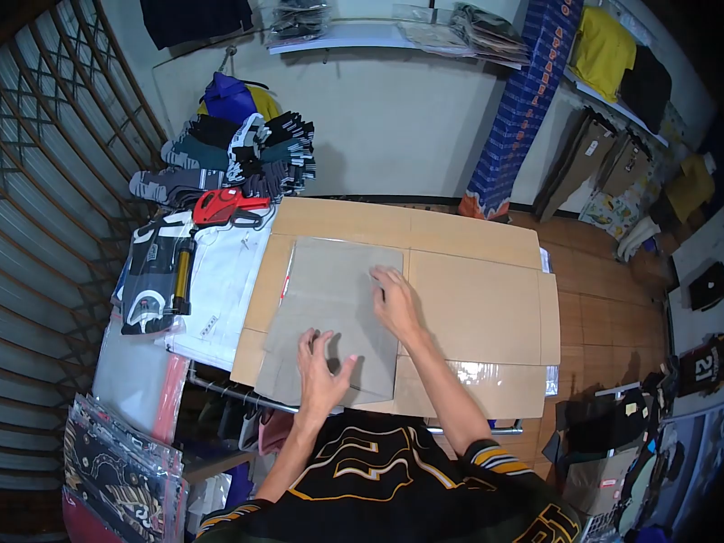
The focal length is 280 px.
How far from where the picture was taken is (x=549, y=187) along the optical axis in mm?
1564

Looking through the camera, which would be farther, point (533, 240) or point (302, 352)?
point (533, 240)

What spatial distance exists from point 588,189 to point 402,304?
211.3 cm

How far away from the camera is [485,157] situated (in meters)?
1.35

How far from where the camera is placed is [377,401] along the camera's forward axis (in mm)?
517

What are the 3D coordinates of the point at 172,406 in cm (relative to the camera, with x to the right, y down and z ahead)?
(-50.8, 37.1, 56.1)

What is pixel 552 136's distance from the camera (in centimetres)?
130.3

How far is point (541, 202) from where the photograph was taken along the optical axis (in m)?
1.73

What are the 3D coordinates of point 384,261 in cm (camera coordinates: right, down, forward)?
(4.9, -2.2, 62.3)

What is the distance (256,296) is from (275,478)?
0.41 metres

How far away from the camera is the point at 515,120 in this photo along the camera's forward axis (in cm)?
111.6

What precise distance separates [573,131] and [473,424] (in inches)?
68.94

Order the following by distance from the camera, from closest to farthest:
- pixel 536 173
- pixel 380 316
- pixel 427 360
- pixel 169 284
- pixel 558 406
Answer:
pixel 427 360, pixel 380 316, pixel 169 284, pixel 558 406, pixel 536 173

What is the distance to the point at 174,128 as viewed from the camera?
4.506 feet

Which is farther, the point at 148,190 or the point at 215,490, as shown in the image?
the point at 148,190

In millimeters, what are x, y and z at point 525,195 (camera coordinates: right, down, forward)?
(1173, -540, 1671)

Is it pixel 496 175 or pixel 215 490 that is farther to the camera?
pixel 496 175

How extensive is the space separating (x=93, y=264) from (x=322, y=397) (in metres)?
1.73

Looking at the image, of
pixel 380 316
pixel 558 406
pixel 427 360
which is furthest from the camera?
pixel 558 406

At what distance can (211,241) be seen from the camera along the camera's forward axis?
0.69 meters

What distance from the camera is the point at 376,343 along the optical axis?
0.56 metres

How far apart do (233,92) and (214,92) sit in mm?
96

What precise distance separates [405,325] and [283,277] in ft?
1.01
